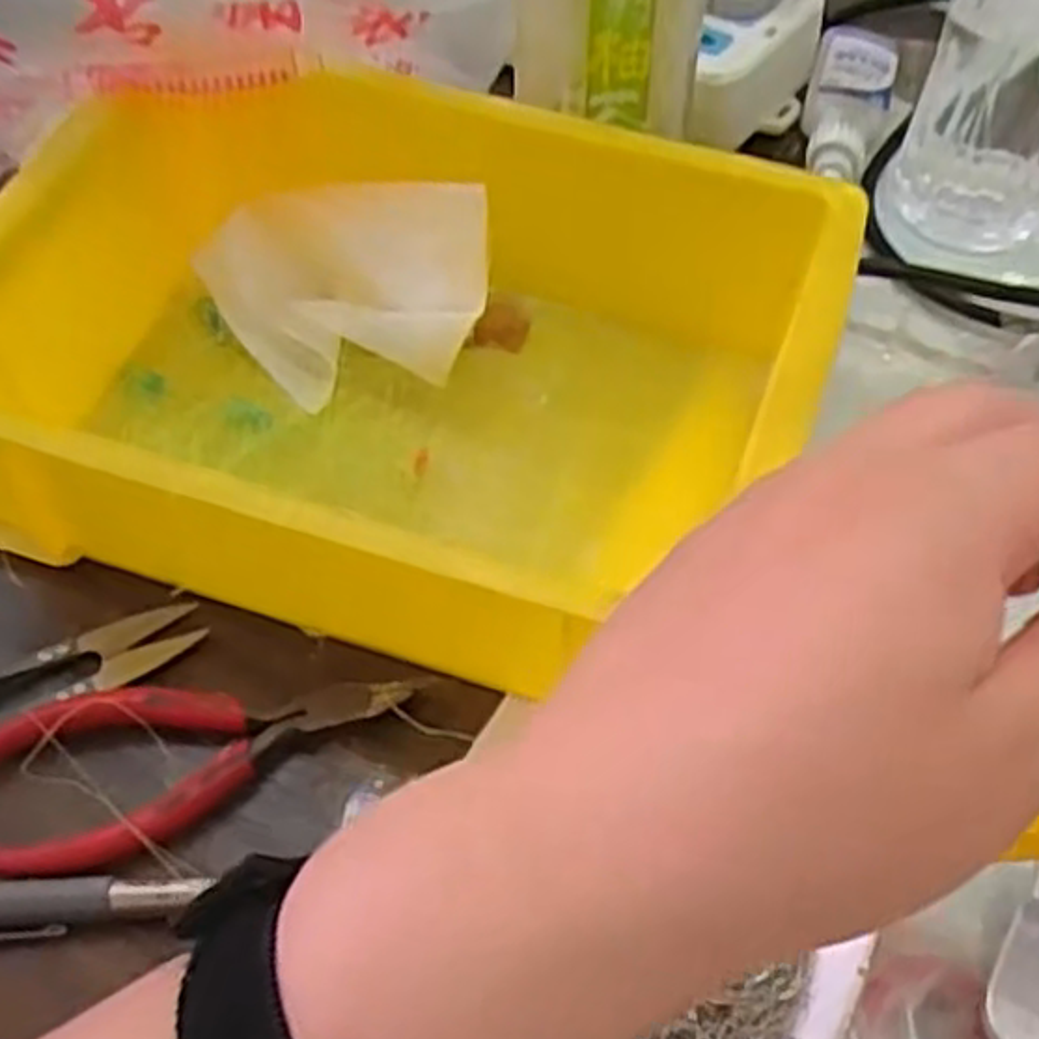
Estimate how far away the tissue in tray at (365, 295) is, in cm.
40.7
